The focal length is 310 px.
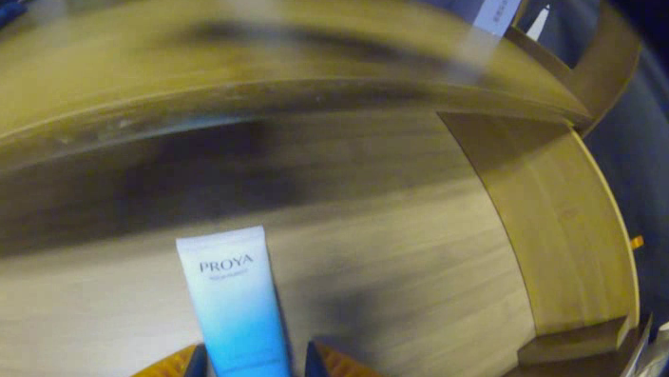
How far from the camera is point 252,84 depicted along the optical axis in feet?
0.252

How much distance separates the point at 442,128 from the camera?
0.249 metres

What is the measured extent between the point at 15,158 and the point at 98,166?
120 mm

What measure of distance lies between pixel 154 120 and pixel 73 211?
12.6 centimetres

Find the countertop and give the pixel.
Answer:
(212, 61)

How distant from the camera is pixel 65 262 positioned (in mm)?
116

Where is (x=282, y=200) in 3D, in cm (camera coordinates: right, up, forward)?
(-2.9, -0.7, 17.2)

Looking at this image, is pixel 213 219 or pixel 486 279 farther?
pixel 486 279

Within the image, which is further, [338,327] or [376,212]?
[376,212]

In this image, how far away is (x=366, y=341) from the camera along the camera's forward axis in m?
0.140

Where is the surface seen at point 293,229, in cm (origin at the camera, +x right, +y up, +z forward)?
(-2.2, -2.5, 16.4)

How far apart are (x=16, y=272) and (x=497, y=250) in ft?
1.023

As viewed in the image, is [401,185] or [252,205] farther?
[401,185]

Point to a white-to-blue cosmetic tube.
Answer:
(234, 298)

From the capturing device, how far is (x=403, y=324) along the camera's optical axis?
0.150 meters

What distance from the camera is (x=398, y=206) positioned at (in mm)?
191

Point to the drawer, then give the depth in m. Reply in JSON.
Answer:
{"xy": [41, 298], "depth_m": 0.100}

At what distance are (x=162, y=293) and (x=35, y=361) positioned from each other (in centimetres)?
9.3

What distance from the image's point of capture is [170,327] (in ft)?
0.385

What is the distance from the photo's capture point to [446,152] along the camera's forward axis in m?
0.233
